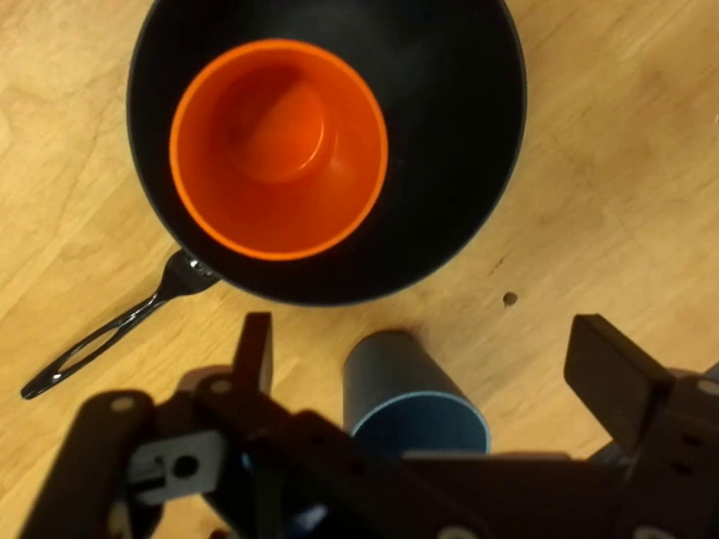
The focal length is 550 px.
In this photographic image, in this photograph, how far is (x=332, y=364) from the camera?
35.6 centimetres

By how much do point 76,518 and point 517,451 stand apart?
37.8 centimetres

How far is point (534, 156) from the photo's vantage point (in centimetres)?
32.5

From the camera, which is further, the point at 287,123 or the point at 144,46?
the point at 287,123

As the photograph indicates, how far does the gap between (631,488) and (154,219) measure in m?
0.275

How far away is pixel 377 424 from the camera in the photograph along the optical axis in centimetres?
36.5

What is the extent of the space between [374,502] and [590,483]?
0.129ft

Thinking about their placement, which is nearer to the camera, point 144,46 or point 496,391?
point 144,46

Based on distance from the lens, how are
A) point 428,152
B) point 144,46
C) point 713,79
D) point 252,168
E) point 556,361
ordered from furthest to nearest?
point 556,361 > point 713,79 > point 428,152 > point 252,168 > point 144,46

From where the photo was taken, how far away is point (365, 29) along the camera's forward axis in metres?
0.278

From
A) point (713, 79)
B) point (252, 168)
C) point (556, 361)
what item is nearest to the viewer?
point (252, 168)

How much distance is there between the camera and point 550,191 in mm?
335

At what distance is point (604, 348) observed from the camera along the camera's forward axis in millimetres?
145

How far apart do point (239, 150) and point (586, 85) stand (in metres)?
0.194

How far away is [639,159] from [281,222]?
22.7 centimetres

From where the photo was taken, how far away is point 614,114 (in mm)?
324

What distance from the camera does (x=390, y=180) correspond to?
12.22 inches

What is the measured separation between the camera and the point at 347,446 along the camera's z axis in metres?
0.089

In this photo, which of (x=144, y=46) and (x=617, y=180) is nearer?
(x=144, y=46)

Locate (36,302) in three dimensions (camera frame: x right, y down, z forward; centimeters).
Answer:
(-18.9, 1.9, 30.7)

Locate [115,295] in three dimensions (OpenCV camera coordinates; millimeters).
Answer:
(-144, 15, 314)

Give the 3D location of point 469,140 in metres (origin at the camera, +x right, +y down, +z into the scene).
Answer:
(0.053, -0.063, 0.275)

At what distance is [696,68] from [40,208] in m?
0.370
